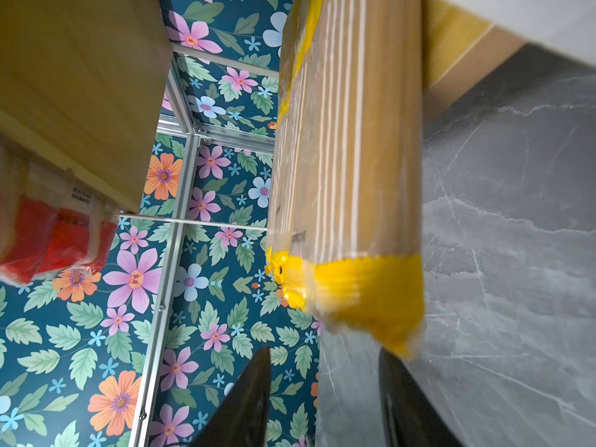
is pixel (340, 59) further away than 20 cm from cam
Nope
